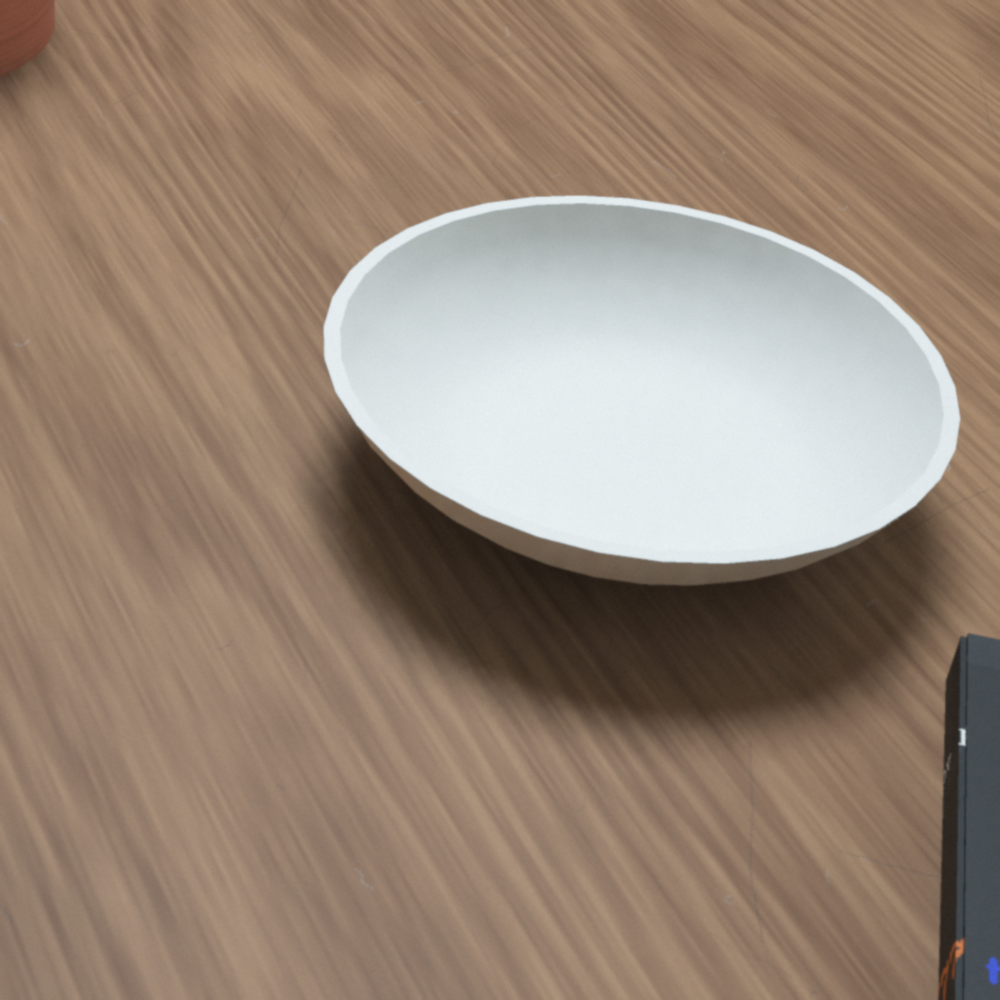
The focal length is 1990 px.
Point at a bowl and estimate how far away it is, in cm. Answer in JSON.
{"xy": [639, 388], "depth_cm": 40.8}
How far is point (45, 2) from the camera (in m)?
0.501
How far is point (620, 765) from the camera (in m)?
0.328
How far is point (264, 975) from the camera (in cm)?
28.7
